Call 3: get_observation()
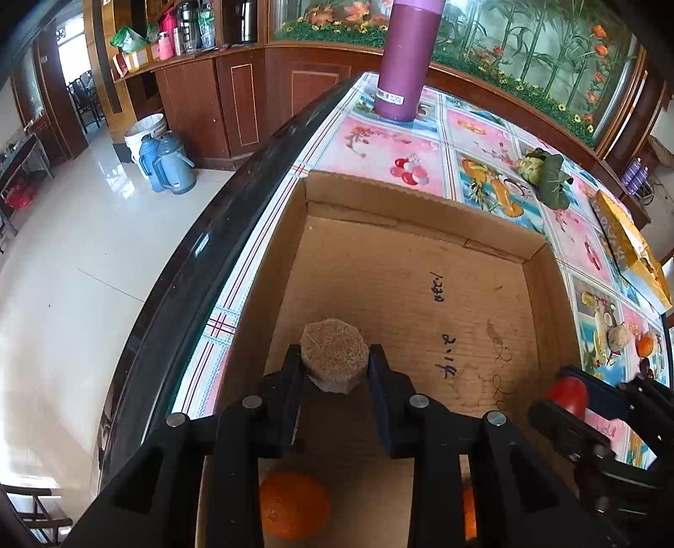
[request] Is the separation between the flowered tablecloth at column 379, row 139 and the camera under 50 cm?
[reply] yes
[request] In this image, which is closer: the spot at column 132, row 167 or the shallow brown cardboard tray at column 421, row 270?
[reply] The shallow brown cardboard tray at column 421, row 270 is closer.
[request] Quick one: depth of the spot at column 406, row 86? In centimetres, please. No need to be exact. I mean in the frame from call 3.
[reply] The spot at column 406, row 86 sits about 26 cm away.
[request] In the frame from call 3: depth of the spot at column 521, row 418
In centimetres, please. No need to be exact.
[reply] Somewhere near 12 cm.
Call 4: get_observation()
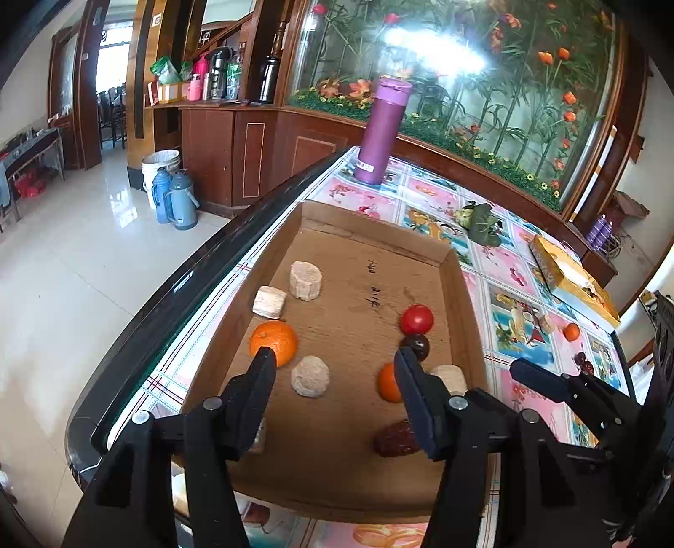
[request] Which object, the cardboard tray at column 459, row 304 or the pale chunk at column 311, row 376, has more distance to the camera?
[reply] Farther: the cardboard tray
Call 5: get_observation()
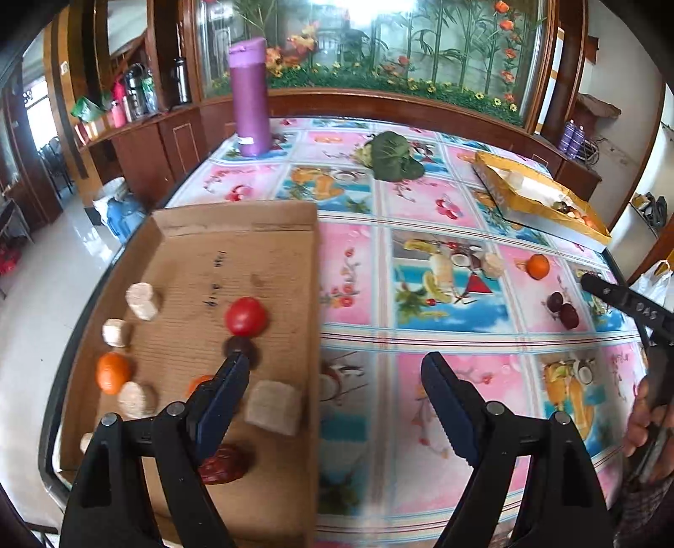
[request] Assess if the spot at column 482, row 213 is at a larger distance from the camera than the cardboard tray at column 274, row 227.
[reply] yes
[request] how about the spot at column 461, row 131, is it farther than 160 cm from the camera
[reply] no
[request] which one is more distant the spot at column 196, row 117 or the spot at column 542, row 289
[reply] The spot at column 196, row 117 is further.
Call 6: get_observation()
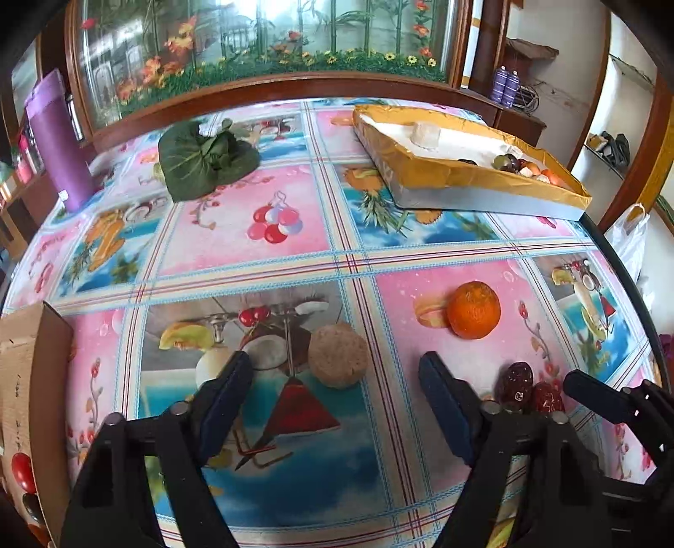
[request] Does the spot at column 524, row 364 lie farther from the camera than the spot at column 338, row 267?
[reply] no
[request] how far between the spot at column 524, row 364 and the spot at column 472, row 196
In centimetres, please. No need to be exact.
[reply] Estimated: 14 cm.
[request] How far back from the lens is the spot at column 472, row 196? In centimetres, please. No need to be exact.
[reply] Roughly 19 cm.
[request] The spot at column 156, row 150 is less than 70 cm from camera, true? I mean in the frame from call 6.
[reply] yes
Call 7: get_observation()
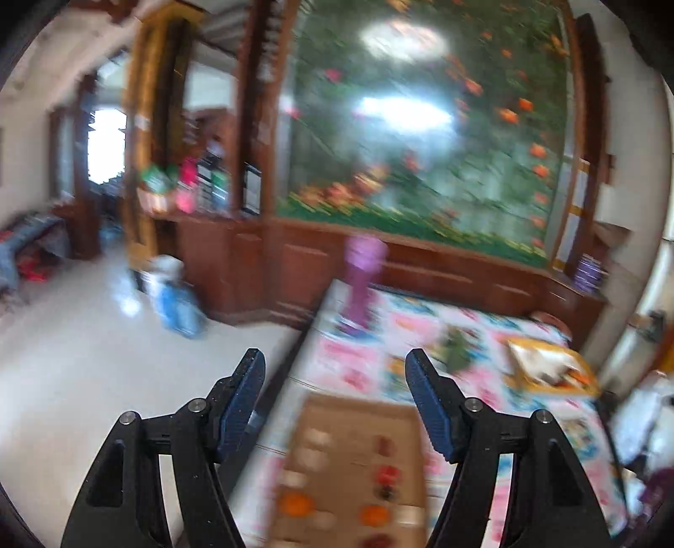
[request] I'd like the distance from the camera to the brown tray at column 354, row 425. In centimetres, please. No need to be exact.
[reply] Around 39 cm.
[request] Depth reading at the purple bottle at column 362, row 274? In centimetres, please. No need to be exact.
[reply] 54 cm or so.
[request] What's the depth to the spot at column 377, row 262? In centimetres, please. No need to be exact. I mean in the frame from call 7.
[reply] Looks like 53 cm.
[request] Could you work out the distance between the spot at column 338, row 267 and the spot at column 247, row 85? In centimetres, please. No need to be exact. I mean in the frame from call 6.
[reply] 106 cm or so.
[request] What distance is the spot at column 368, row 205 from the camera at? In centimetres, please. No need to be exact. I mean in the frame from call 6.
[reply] Approximately 20 cm.
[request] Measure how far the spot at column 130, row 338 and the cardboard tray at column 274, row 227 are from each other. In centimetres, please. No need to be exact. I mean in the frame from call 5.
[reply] Roughly 19 cm.
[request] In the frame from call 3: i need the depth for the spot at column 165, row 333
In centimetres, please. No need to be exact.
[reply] Close to 14 cm.
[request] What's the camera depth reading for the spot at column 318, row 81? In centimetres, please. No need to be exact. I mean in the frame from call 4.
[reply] It's about 108 cm away.
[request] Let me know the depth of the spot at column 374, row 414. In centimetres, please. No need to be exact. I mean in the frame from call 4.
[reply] Somewhere near 18 cm.
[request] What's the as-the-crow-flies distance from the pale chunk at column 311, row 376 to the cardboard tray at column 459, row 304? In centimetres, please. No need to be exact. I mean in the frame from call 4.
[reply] It comes to 18 cm.
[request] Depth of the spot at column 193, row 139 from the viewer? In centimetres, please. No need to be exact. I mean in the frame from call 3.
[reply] Depth: 114 cm.
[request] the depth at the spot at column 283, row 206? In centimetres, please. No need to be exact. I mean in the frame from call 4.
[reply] Roughly 35 cm from the viewpoint.
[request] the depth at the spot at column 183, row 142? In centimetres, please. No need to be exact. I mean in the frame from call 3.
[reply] The camera is 116 cm from the spot at column 183, row 142.
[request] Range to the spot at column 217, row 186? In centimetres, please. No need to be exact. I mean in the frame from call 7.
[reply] It's roughly 150 cm from the lens.
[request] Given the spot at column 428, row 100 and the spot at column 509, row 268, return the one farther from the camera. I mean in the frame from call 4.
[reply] The spot at column 428, row 100, it's more distant.
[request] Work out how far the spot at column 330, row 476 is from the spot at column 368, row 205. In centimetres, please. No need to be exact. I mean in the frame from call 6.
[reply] The distance is about 19 cm.
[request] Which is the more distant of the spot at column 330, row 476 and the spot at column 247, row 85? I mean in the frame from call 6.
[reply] I'd go with the spot at column 247, row 85.
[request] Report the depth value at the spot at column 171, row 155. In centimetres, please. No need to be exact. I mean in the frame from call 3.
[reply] It's about 101 cm away.
